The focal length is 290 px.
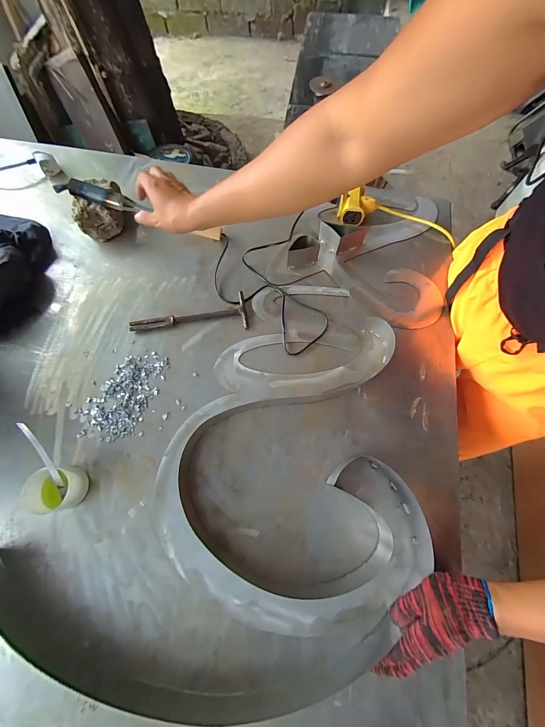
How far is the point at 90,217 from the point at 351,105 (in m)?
0.557

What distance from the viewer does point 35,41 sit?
41.92 inches

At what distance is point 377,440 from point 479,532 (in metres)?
0.970

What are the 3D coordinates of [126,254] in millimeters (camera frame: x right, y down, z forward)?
(-320, -240, 628)

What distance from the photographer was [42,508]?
41.6 cm

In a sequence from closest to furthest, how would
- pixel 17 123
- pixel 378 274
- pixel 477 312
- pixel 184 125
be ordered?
pixel 477 312 → pixel 378 274 → pixel 17 123 → pixel 184 125

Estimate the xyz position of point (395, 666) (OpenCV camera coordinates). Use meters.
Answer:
(0.149, 0.368, 0.347)

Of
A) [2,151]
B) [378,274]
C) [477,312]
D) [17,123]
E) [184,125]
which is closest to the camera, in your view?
[477,312]

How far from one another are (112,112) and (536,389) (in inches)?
64.63

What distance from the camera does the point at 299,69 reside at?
1.179m

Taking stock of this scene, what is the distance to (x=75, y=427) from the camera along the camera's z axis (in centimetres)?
49.8

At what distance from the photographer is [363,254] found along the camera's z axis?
61.9cm

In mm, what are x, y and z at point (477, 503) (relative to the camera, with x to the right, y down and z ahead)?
(798, 545, 1115)

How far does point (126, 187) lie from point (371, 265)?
0.619 meters

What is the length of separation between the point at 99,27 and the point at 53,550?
158.7 centimetres

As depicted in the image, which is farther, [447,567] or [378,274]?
[378,274]

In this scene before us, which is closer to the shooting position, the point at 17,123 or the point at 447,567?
the point at 447,567

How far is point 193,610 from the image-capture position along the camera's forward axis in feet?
1.318

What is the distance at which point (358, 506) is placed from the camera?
1.497ft

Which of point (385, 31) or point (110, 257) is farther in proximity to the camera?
point (385, 31)

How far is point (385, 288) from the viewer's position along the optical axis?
0.591 m

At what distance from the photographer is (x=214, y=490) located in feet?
1.513

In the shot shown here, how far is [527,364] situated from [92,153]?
1.024 meters
